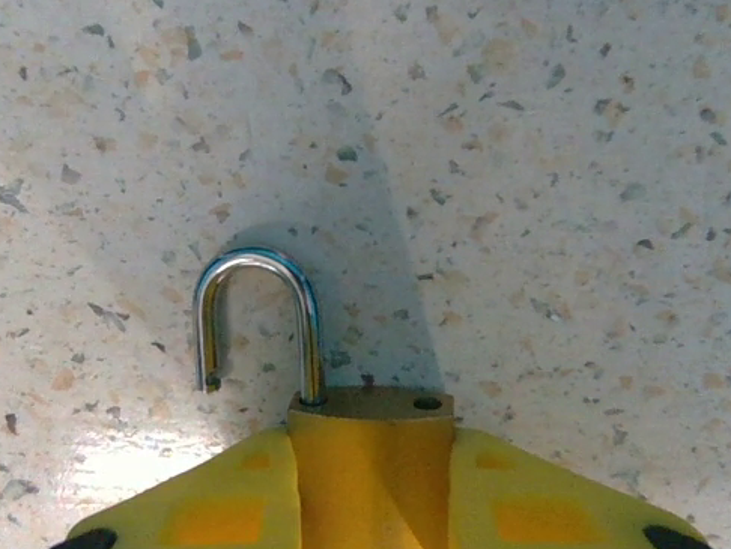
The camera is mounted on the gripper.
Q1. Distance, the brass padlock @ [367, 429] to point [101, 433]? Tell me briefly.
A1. The estimated distance from point [101, 433] to the brass padlock @ [367, 429] is 4.6 cm.

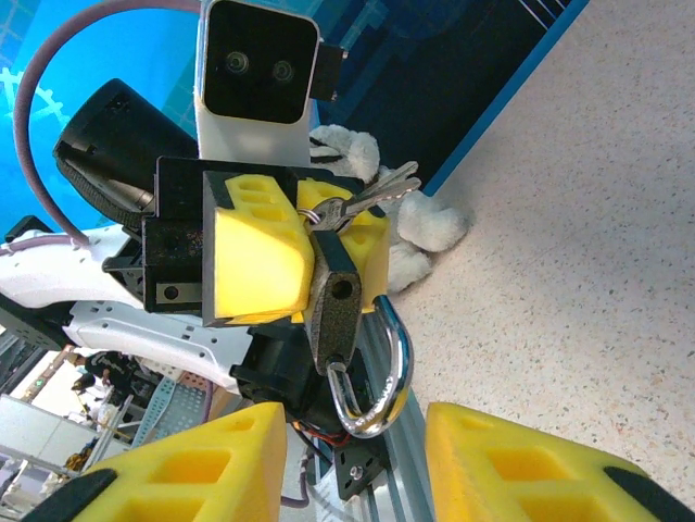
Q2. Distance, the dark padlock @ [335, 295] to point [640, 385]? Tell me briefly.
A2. The estimated distance from point [640, 385] to the dark padlock @ [335, 295] is 24.6 cm.

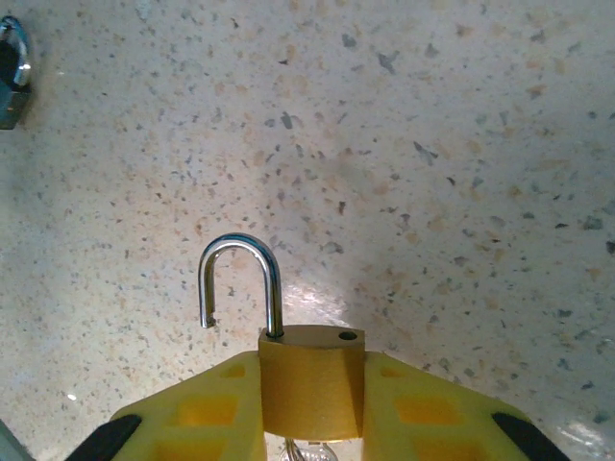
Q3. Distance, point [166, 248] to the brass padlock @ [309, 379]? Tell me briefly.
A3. The estimated distance from the brass padlock @ [309, 379] to point [166, 248] is 8.8 cm.

